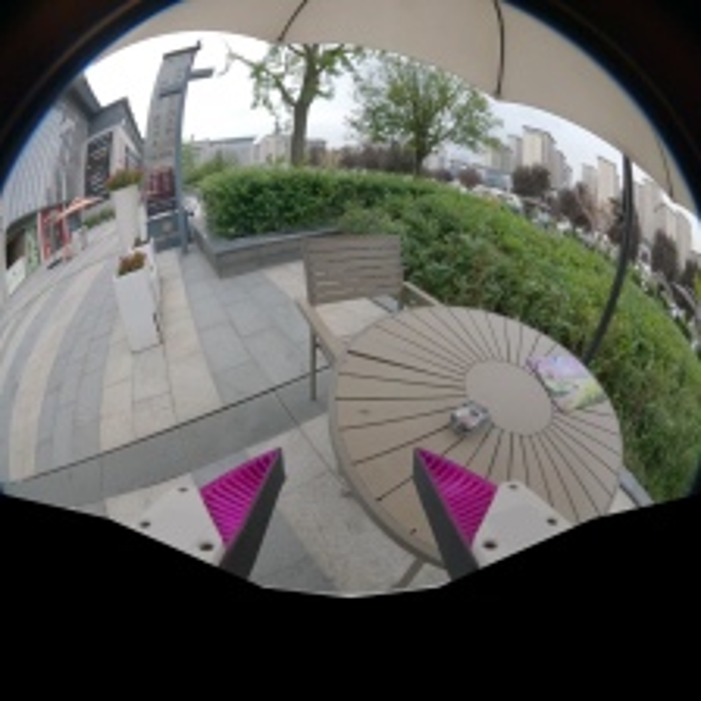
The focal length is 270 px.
Question: From the camera, how far is the pale planter box at pixel [139, 301]? Answer in feet. Digits only.
Answer: 5.4

Question: How far back from the lens is the slatted chair? Answer in feet. Digits only.
Answer: 4.1

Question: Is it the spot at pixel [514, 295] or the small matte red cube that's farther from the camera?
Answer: Small matte red cube not visible.

Question: Between the spot at pixel [301, 170] and the spot at pixel [314, 470], what's the distance? Answer in feet. Digits only.
Answer: 11.6

Question: Give the pixel coordinates of a green hedge.
Answer: [470, 214]

